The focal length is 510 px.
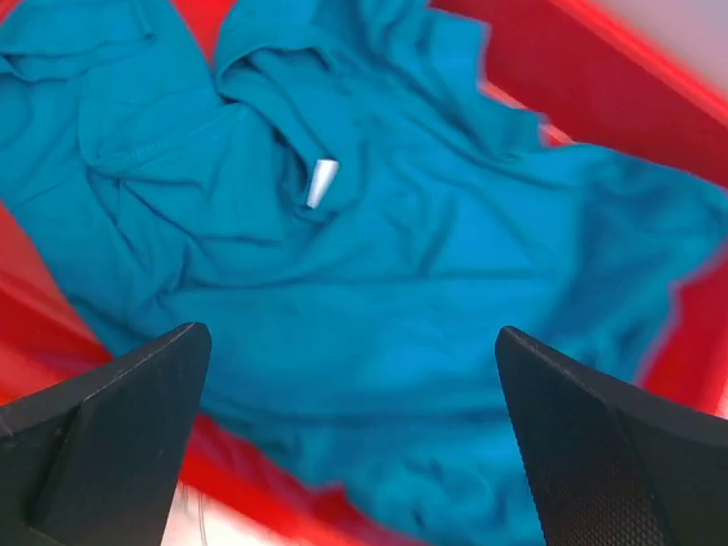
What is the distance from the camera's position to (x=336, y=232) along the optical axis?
0.268 meters

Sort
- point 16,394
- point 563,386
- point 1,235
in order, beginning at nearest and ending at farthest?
point 563,386, point 16,394, point 1,235

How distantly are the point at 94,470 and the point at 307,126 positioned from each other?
20.1 centimetres

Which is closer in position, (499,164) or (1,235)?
(1,235)

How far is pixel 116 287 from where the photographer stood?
0.244m

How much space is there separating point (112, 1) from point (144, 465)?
0.264 meters

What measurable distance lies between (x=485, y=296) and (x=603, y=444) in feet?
0.655

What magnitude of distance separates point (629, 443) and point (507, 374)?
0.204ft

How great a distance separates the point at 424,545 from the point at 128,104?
271 mm

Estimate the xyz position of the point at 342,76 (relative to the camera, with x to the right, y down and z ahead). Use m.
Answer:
(-0.012, -0.110, 0.282)

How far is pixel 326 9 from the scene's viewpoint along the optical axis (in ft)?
0.942

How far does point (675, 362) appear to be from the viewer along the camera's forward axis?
26.1cm

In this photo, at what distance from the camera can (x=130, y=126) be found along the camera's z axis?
0.256 m

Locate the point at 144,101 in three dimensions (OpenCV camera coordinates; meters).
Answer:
(-0.114, -0.090, 0.260)

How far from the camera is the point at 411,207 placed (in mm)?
284

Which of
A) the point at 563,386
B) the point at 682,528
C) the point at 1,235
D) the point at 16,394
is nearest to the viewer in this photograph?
the point at 682,528

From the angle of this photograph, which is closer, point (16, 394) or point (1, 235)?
point (16, 394)

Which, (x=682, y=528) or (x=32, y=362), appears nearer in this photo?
(x=682, y=528)

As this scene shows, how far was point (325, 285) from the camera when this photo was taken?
0.266 metres

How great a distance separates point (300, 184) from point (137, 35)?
122 mm

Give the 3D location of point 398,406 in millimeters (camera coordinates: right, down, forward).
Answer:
(18, 69, 263)

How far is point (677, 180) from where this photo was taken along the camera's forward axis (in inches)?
10.83

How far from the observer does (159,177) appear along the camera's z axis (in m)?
0.252
